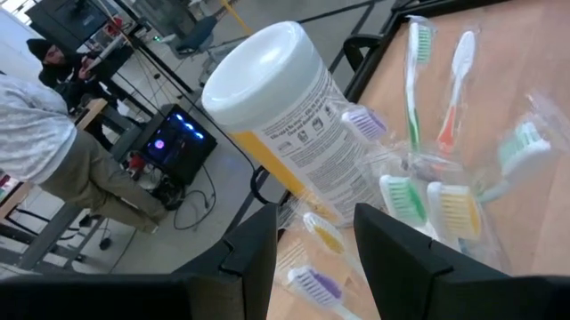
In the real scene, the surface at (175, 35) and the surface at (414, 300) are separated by 367 cm, point to point.
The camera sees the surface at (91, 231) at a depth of 244 cm.
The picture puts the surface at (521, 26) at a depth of 37 cm.
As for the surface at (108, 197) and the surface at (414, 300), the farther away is the surface at (108, 197).
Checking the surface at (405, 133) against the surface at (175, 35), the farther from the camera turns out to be the surface at (175, 35).
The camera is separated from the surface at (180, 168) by 231 cm.
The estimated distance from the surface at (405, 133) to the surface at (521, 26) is 20 cm.
